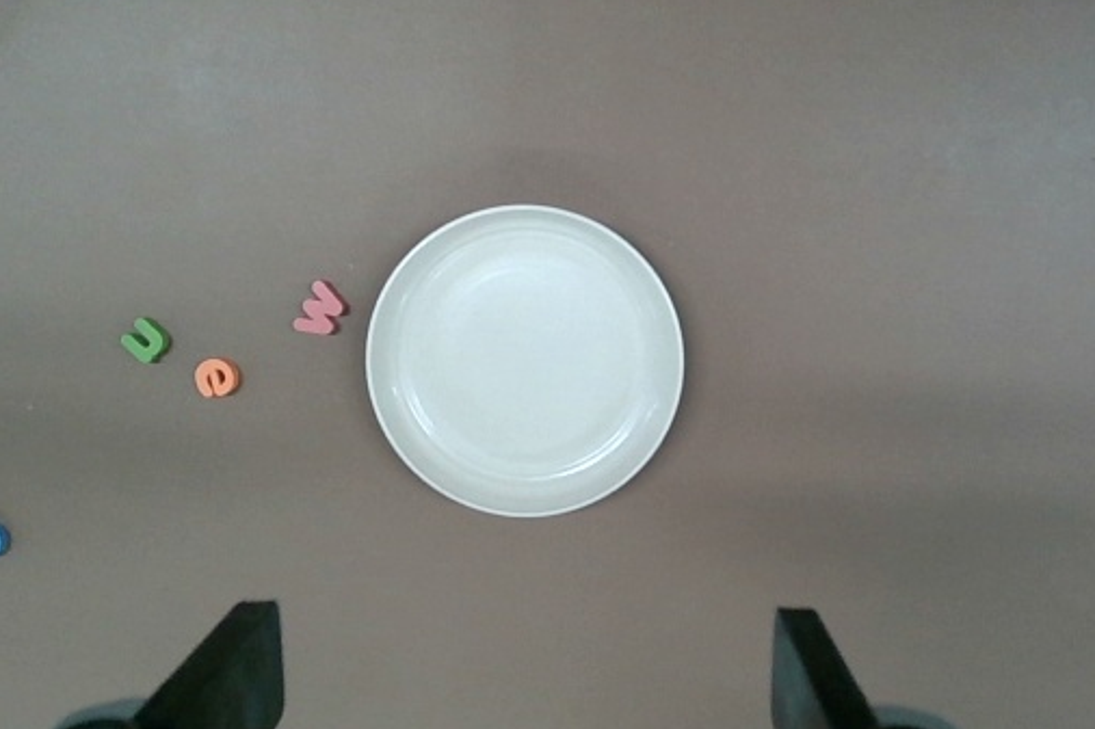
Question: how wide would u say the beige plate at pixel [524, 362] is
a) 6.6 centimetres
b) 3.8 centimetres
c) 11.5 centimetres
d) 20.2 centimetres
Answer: d) 20.2 centimetres

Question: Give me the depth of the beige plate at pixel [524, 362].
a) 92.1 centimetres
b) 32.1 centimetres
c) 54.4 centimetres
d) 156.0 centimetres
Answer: c) 54.4 centimetres

